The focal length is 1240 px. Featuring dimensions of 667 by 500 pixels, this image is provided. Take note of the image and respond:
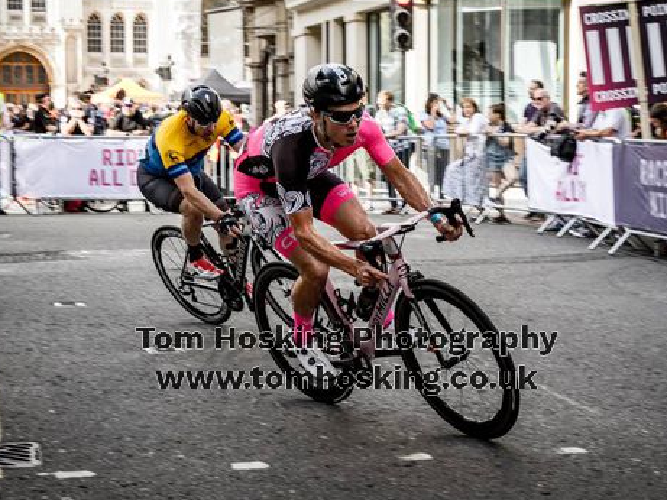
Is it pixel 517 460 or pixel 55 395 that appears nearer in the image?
pixel 517 460

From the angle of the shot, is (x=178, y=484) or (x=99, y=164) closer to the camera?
(x=178, y=484)

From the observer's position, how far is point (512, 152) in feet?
58.3

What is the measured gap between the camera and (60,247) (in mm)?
14615

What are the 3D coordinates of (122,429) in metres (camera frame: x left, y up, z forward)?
(1.04, -0.88, 6.09)

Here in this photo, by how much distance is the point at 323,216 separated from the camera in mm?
6618

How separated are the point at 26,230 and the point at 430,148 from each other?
6.63 m

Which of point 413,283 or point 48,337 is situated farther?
point 48,337

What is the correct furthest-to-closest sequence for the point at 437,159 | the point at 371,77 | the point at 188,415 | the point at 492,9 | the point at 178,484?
the point at 371,77 > the point at 492,9 > the point at 437,159 > the point at 188,415 > the point at 178,484

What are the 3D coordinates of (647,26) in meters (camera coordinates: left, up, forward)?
(-3.76, 2.68, 14.78)

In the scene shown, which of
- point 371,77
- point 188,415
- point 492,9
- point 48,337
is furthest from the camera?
point 371,77

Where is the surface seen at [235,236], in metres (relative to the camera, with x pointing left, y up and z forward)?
(0.69, 0.10, 8.63)

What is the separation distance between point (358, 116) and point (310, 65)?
35.6 m

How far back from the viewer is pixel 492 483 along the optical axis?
16.9 ft

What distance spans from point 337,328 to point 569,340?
274 cm

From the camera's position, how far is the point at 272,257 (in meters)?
10.9

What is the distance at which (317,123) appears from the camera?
234 inches

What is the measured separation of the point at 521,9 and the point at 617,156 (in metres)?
14.6

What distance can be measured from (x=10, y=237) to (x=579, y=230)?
7.32 metres

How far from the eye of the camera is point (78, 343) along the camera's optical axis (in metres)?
8.47

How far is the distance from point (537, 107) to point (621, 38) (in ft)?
11.3

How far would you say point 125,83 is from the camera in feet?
212

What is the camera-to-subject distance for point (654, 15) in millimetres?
14651
